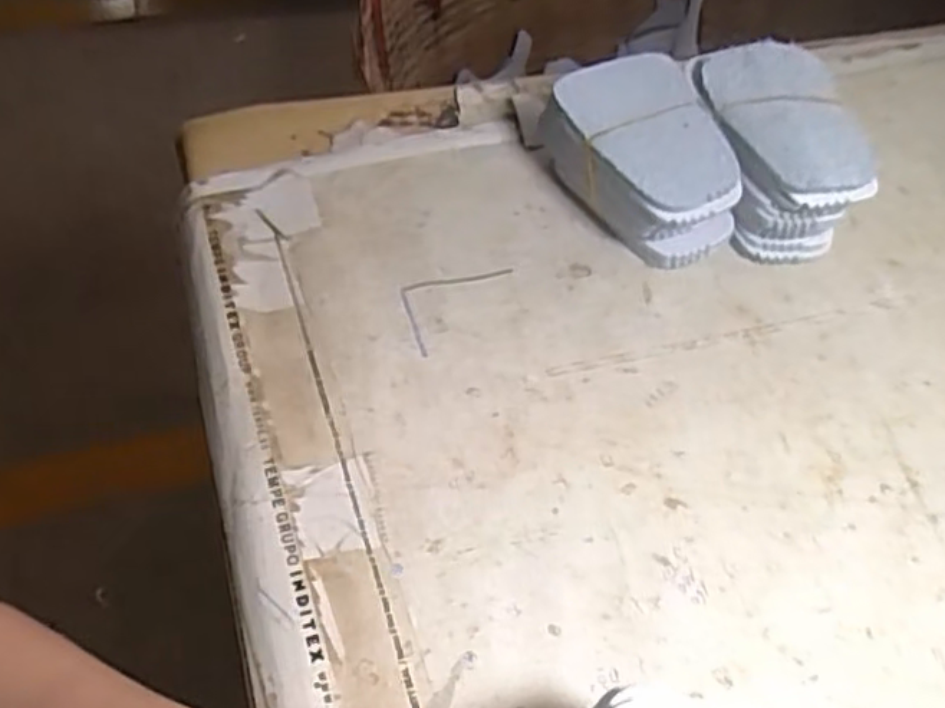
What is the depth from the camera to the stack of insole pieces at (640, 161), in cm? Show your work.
Edges: (591, 66), (695, 260)
Actual span across the view ≈ 11.5 cm
Span in the image = √((695 - 591)² + (260 - 66)²) = 220 px
Focal length ≈ 850 px
Distance from the camera = focal length × actual span / span in the image = 850 × 11.5 / 220 = 44.4 cm
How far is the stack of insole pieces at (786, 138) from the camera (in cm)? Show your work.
Edges: (764, 40), (815, 258)
Actual span across the view ≈ 11.8 cm
Span in the image = √((815 - 764)² + (258 - 40)²) = 224 px
Distance from the camera = focal length × actual span / span in the image = 850 × 11.8 / 224 = 44.8 cm
